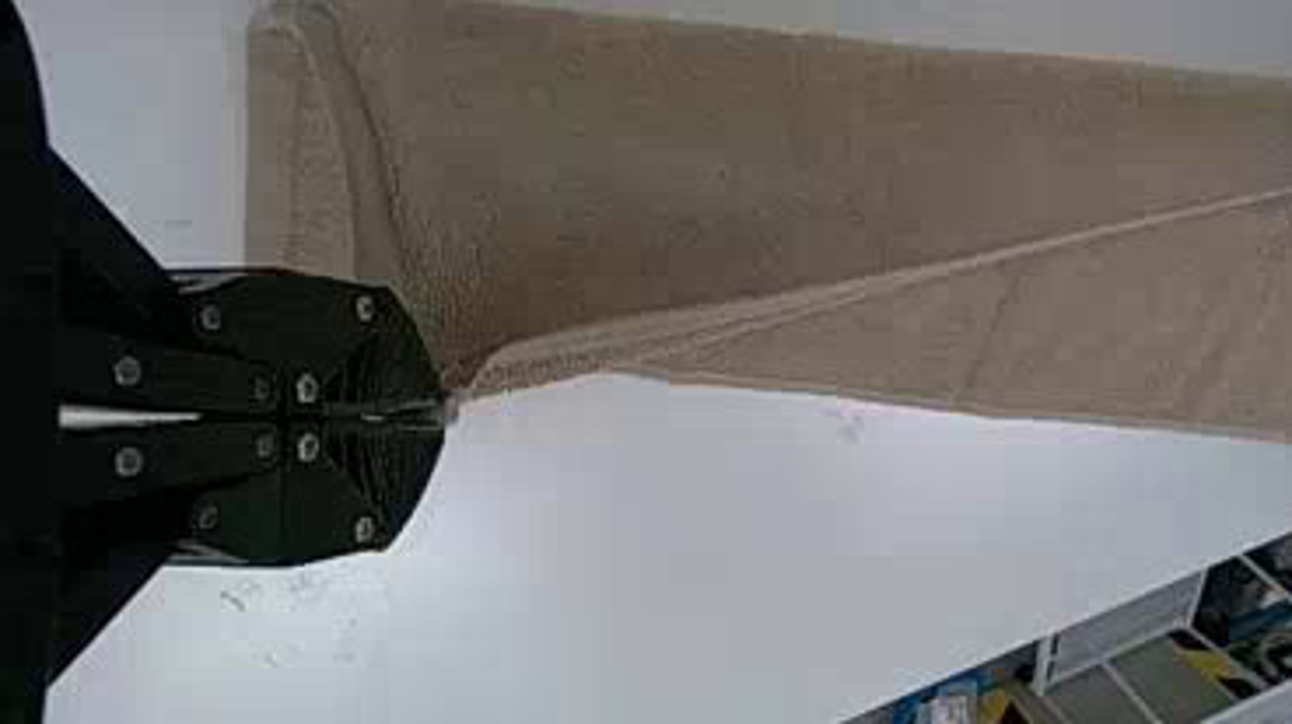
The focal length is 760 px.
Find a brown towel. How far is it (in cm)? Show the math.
Location: (964, 232)
Edge pixels: (818, 388), (848, 43)
Size in the image = sqrt((848 - 818)^2 + (388 - 43)^2) = 346 px
Real size: about 17.6 cm
Distance from the camera = focal length * real size / size in the image = 760 * 17.6 / 346 = 38.7 cm
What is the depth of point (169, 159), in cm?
28.3
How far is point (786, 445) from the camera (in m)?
0.452
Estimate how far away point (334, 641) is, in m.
0.418
